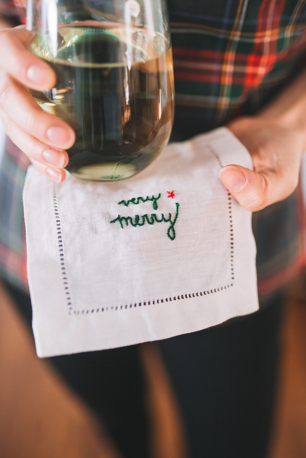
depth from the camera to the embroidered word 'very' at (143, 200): 292 mm
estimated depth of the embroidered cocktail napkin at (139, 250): 279 mm
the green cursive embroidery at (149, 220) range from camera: 285 mm
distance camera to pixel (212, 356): 384 mm
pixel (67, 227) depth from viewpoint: 280 mm
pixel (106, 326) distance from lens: 287 mm
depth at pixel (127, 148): 256 mm
